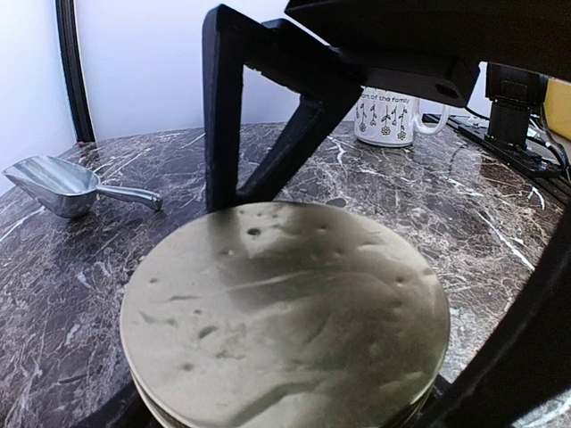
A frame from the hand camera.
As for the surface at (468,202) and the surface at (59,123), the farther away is the surface at (59,123).
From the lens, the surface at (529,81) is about 273 millimetres away.
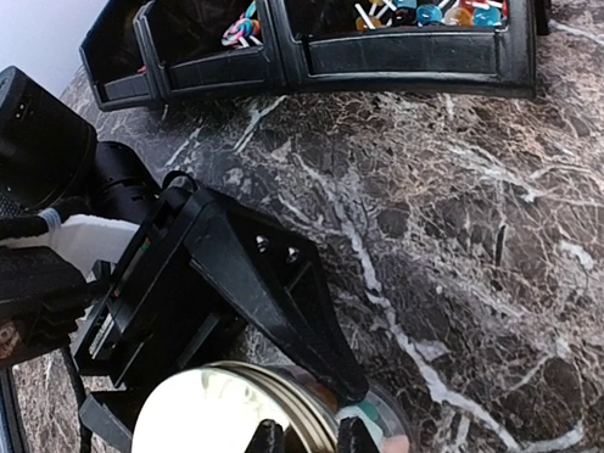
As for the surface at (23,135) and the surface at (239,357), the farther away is the surface at (239,357).
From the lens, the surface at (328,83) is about 192 millimetres away.
